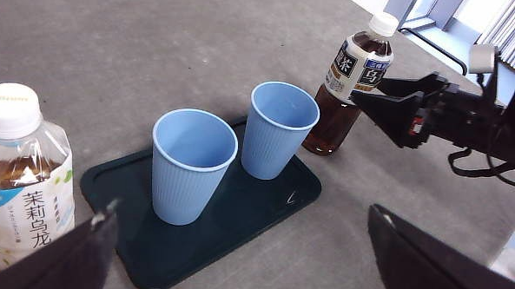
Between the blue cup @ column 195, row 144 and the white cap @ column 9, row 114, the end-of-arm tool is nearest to the white cap.
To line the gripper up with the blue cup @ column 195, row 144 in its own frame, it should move 0.053 meters left and 0.101 meters down.
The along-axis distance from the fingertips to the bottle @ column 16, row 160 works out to 0.106 meters.
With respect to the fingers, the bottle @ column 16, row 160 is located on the left.
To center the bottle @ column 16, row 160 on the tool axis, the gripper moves 0.135 meters left and 0.031 meters down.
